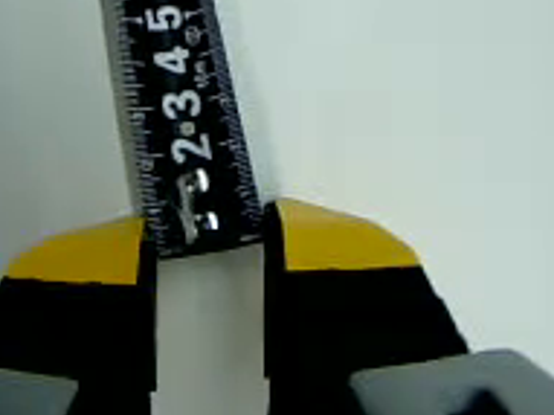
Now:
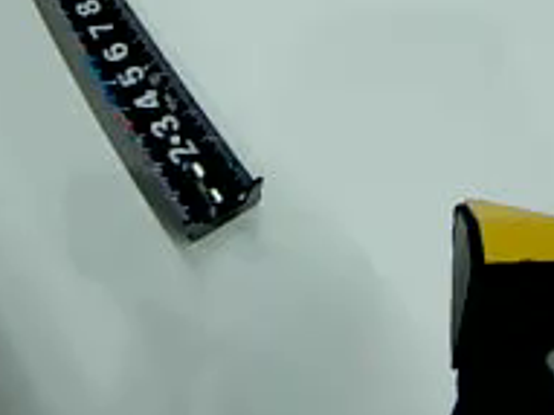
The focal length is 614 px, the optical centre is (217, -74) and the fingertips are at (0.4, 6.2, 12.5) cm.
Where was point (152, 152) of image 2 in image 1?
[152, 137]
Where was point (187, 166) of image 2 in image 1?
[189, 170]
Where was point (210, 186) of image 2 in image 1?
[208, 207]
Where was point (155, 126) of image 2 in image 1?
[169, 100]
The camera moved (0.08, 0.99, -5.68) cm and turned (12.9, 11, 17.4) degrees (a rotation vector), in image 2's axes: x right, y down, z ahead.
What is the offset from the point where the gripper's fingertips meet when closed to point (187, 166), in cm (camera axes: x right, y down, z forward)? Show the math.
Same point in image 1: (189, 170)
Lens distortion: noticeable, but triangulation still works here
With the camera's turn undone = (189, 170) rotated by (-12.9, -11, -17.4) degrees = (168, 369)
Shift in y = 369 - 166 = 203 px
Pixels from centre = 369 - (-74) = 443 px
Depth = (focal length * move down - pixels from centre * move ahead) / shift = (614 * 0.99 - 443 * (-5.68)) / 203 = (607.86 - (-2516.24)) / 203 = 3124.1 / 203 = 15.4 cm
Right of the camera ≈ -0.8 cm
Down from the camera ≈ 6.4 cm
From the fingertips = (right, down, depth) - fingertips = (-0.8, 6.4, 15.4) - (0.4, 6.2, 12.5) = (-1.2, 0.2, 2.9) cm
Between the fingers? no
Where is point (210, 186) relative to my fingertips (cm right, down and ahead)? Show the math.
Same point in image 1: (208, 207)
Lens distortion: noticeable, but triangulation still works here
With the camera's turn undone = (208, 207) rotated by (-12.9, -11, -17.4) degrees = (202, 405)
Shift in y = 405 - 186 = 219 px
Pixels from centre = 405 - (-74) = 479 px
Depth = (focal length * move down - pixels from centre * move ahead) / shift = (614 * 0.99 - 479 * (-5.68)) / 219 = (607.86 - (-2720.72)) / 219 = 3328.58 / 219 = 15.2 cm
Right of the camera ≈ -0.2 cm
Down from the camera ≈ 6.9 cm
From the fingertips = (right, down, depth) - fingertips = (-0.2, 6.9, 15.2) - (0.4, 6.2, 12.5) = (-0.6, 0.7, 2.7) cm
Between the fingers? no
